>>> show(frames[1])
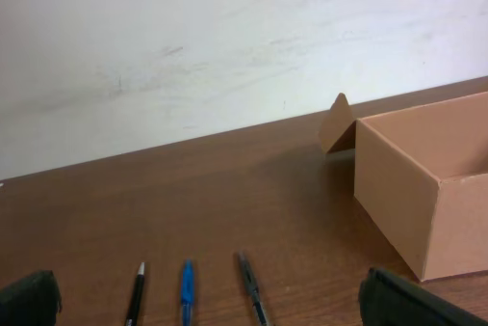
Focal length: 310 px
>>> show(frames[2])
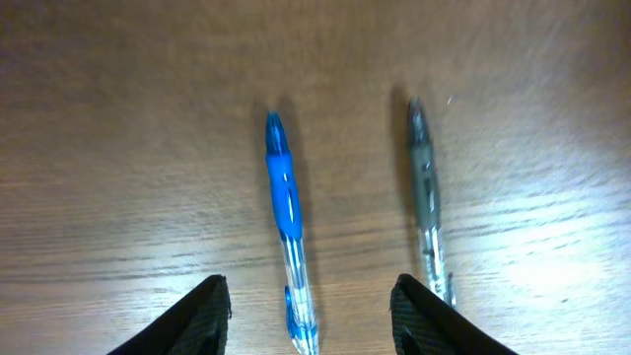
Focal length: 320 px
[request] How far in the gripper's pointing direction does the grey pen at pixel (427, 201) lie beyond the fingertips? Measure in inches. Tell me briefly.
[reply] Roughly 2.0 inches ahead of the tips.
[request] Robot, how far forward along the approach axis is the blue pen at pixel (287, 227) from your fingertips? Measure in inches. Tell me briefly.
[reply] About 1.9 inches, forward only.
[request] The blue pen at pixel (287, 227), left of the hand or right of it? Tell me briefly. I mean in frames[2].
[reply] Left!
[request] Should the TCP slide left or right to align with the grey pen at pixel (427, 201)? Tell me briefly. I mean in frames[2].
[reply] The grey pen at pixel (427, 201)? right.
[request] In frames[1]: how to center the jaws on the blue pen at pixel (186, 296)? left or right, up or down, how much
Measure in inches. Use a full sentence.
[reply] 1.0 inches to the left and 6.2 inches down should do it.
